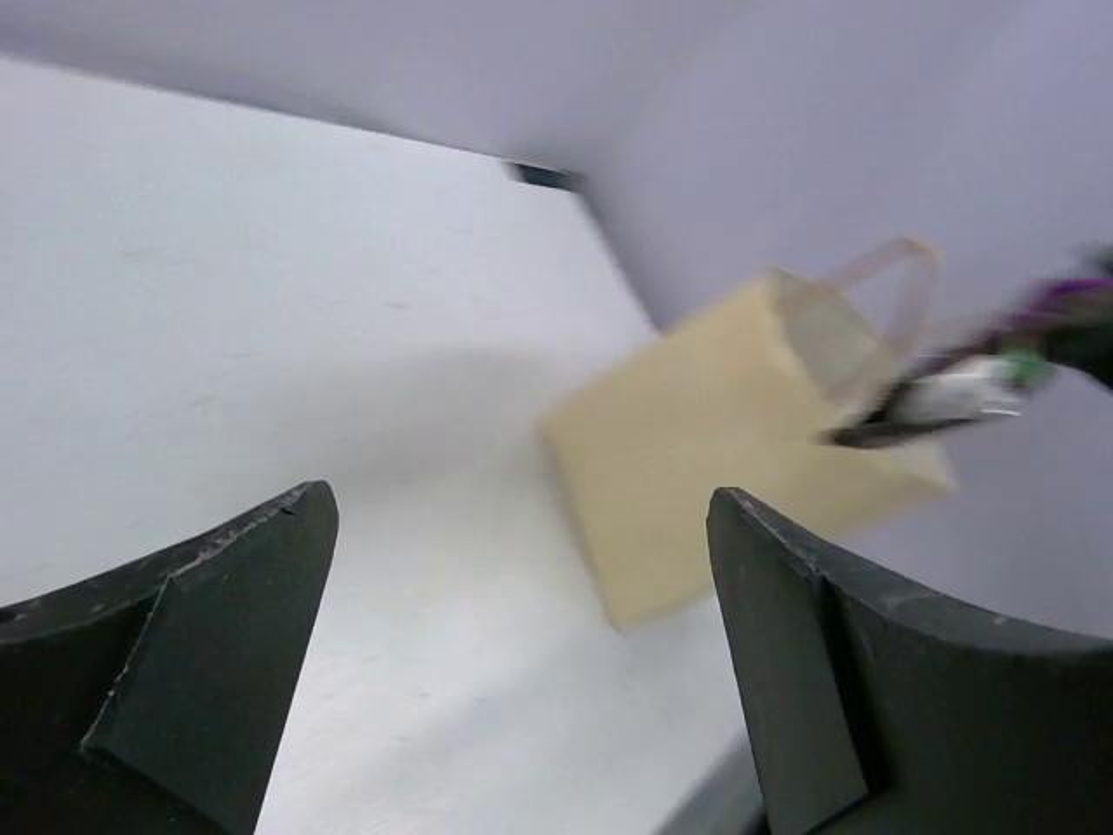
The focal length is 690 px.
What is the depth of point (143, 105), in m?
0.532
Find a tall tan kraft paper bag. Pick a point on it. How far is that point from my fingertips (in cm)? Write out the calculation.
Where the fingertips would meet: at (518, 501), depth ≈ 14.9 cm
Tall tan kraft paper bag: at (724, 404), depth ≈ 51.4 cm
Forward = object depth − fingertip depth = 51.4 − 14.9 = 36.5 cm
Right of the fingertips ≈ 14.1 cm
Down from the fingertips ≈ -3.1 cm
Total distance = √(forward² + right² + down²) = √(36.5² + 14.1² + (-3.1)²) = 39.3 cm
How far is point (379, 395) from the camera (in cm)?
54.7
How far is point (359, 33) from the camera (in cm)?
60.2
